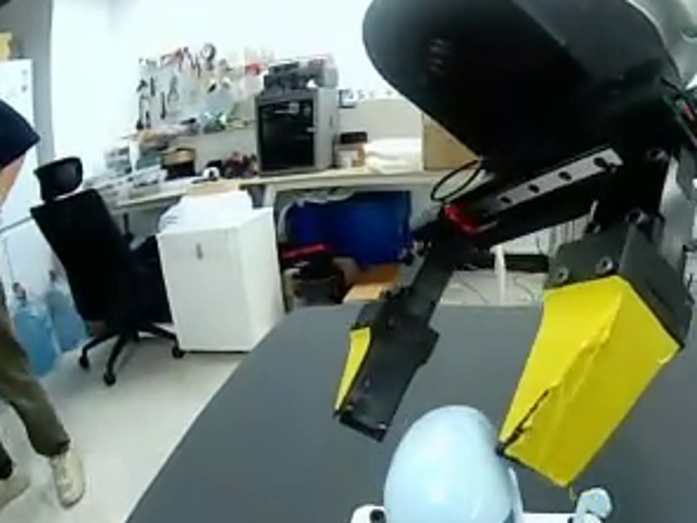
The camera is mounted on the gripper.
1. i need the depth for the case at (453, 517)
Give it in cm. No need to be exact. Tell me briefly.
The distance between the lens and the case at (453, 517) is 8 cm.
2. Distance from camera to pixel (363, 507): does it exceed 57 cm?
no
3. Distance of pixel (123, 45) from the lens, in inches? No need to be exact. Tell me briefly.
The distance between the lens and pixel (123, 45) is 130 in.
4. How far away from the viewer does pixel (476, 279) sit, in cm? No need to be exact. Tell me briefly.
The estimated depth of pixel (476, 279) from the camera is 286 cm.
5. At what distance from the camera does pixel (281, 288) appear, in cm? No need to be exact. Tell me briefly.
Seen from the camera, pixel (281, 288) lies at a depth of 259 cm.
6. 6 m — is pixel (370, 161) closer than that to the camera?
yes
